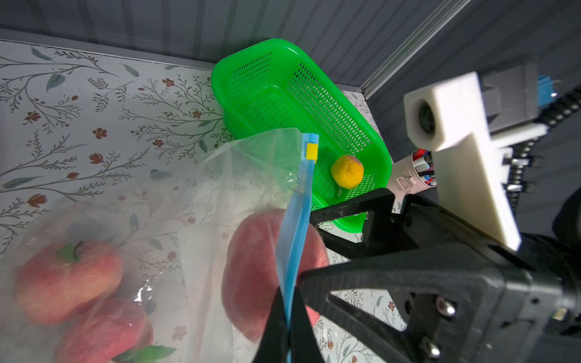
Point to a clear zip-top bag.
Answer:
(204, 188)

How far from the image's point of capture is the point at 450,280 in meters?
0.08

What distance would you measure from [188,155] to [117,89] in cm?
15.1

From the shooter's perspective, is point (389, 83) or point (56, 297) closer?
point (56, 297)

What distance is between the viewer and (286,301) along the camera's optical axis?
0.08 metres

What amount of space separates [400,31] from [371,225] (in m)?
0.65

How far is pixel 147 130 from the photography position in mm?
338

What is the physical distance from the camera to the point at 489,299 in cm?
7.4

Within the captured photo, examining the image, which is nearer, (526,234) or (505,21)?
(526,234)

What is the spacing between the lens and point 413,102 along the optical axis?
0.11m

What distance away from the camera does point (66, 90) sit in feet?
0.99

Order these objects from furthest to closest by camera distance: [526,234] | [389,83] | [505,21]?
[389,83] → [505,21] → [526,234]

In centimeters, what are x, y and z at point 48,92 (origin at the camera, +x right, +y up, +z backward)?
(-34.8, 12.0, -29.2)

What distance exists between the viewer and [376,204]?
6.07 inches

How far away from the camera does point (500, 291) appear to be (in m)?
0.07

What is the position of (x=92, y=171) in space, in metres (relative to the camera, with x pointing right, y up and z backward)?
(-0.278, 0.013, -0.284)

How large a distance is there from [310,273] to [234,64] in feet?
1.16

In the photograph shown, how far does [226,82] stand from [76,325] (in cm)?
33.9
